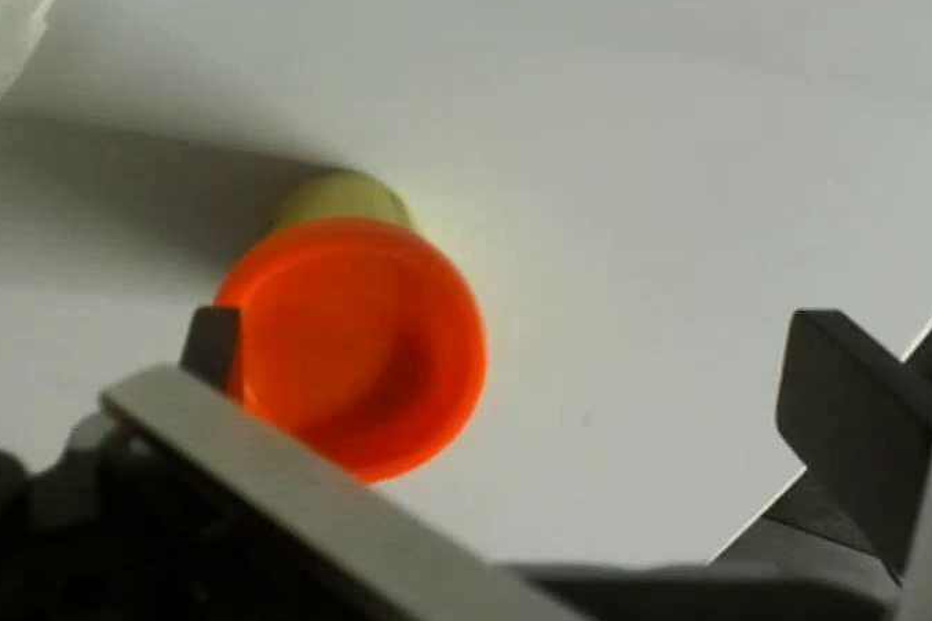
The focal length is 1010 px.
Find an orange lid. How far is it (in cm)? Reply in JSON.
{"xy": [359, 355], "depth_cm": 18.6}
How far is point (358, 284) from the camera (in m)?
0.18
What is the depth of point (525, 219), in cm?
23.9
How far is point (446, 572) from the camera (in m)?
0.09
